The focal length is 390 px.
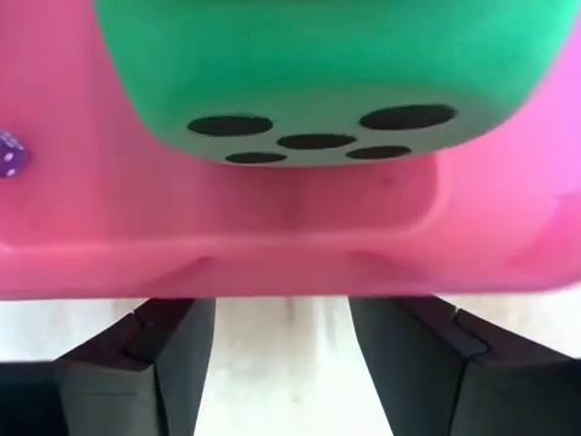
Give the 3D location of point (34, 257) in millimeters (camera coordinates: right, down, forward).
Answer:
(-91, 14, 131)

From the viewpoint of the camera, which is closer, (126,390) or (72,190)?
(126,390)

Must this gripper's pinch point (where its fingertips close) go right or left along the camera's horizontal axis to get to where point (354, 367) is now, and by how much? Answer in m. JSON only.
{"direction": "right", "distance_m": 0.020}

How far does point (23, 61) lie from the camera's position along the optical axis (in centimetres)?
12.8

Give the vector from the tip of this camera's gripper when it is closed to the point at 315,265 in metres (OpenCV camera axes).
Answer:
(0.008, -0.003, 0.020)

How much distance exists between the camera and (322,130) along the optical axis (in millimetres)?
75

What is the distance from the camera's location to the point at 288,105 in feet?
0.213

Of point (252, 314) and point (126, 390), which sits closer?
point (126, 390)

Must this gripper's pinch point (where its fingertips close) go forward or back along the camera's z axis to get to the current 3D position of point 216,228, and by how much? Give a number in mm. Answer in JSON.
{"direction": "forward", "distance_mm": 19}

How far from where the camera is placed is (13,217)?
0.130 metres

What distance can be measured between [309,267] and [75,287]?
0.082 m

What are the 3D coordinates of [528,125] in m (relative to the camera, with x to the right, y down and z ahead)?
(0.074, -0.029, 0.131)

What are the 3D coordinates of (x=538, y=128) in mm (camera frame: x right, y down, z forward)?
(77, -28, 131)

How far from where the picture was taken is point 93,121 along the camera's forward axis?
0.130 m

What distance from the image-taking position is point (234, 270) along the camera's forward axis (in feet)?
0.425

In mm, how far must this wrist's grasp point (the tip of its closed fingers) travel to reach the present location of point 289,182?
35

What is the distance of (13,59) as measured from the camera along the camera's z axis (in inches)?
5.06

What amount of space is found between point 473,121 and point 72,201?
123 millimetres

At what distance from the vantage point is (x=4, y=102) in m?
0.129

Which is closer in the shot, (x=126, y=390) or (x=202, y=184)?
(x=126, y=390)

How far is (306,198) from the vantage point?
12.8 centimetres

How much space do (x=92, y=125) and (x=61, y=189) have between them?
0.025 meters

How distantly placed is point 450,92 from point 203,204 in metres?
0.085

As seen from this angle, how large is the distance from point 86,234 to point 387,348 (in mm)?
103

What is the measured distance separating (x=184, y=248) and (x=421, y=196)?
0.257 ft
